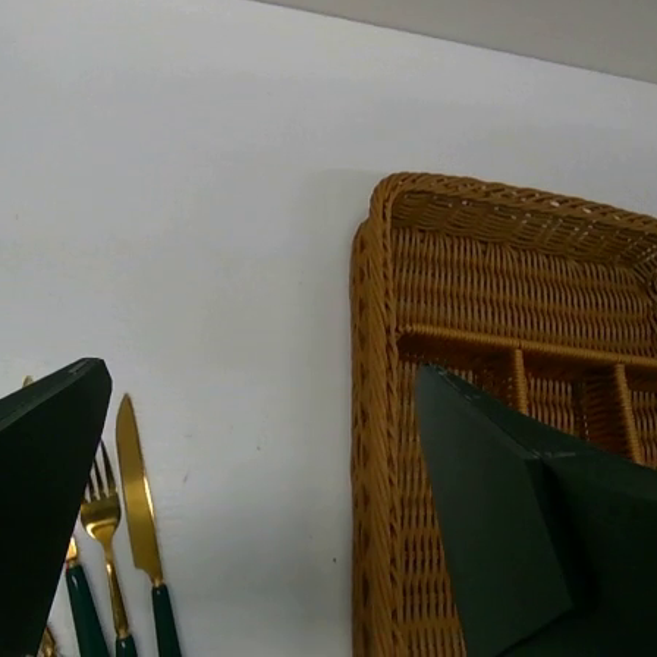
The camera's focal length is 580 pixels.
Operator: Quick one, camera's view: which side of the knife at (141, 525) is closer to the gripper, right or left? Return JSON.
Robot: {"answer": "right"}
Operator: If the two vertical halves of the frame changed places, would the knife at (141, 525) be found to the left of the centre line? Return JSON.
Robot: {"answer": "no"}
